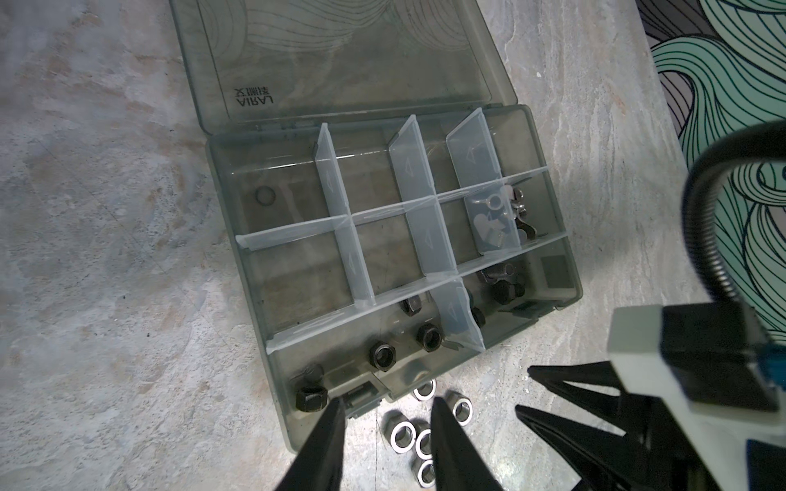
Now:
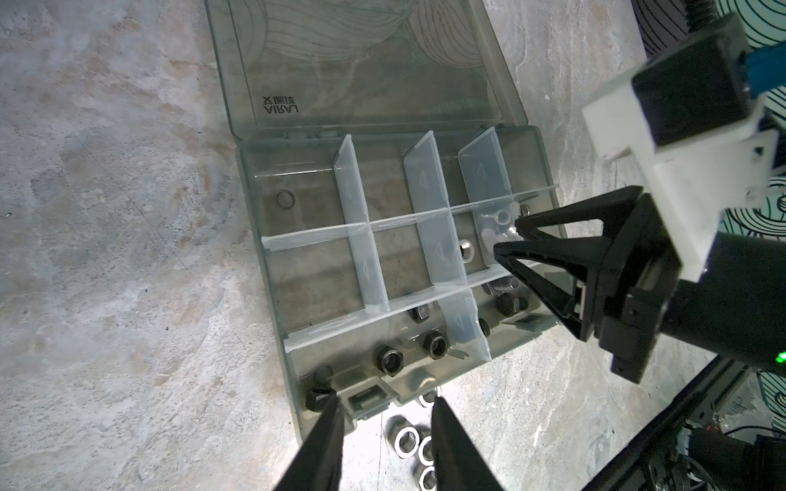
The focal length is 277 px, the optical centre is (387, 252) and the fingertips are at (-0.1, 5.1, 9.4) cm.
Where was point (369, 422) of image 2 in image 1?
[362, 419]
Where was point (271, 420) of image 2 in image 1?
[261, 422]
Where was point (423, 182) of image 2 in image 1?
[408, 170]
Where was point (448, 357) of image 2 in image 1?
[443, 349]
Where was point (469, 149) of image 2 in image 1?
[457, 132]
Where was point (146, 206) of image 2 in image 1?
[119, 210]
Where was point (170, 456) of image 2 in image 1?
[159, 464]
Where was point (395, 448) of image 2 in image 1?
[391, 443]
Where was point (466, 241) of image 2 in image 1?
[458, 229]
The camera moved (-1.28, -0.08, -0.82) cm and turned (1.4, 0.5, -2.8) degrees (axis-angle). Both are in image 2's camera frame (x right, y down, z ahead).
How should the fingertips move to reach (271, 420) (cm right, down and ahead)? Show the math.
Match in image 1: (261, 422)
Lens distortion: small
Corrected for the turn = (261, 422) rotated by (-1.4, -0.5, 2.8) degrees = (248, 426)
Parallax in x = 248 − 271 = -23 px
Pixels from centre = 248 − 387 = -139 px
Depth = (focal length × move right − pixels from centre × move ahead) ÷ parallax = (277 × (-1.28) − (-139) × (-0.82)) ÷ (-23) = (-354.56 − 113.98) ÷ (-23) = -468.54 ÷ (-23) = 20.4 cm
Right of the camera ≈ -8.6 cm
Down from the camera ≈ 11.6 cm
From the fingertips = (right, down, depth) − fingertips = (-8.6, 11.6, 20.4) − (-0.1, 5.1, 9.4) = (-8.5, 6.5, 11.0) cm
Between the fingers? no
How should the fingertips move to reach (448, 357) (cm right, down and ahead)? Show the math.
Match in image 1: (443, 349)
Lens distortion: small
Corrected for the turn = (443, 349) rotated by (-1.4, -0.5, 2.8) degrees = (436, 359)
Parallax in x = 436 − 448 = -12 px
Pixels from centre = 436 − 387 = 49 px
Depth = (focal length × move right − pixels from centre × move ahead) ÷ parallax = (277 × (-1.28) − 49 × (-0.82)) ÷ (-12) = (-354.56 − (-40.18)) ÷ (-12) = -314.38 ÷ (-12) = 26.2 cm
Right of the camera ≈ 5.8 cm
Down from the camera ≈ 9.3 cm
From the fingertips = (right, down, depth) − fingertips = (5.8, 9.3, 26.2) − (-0.1, 5.1, 9.4) = (5.9, 4.2, 16.8) cm
Between the fingers? no
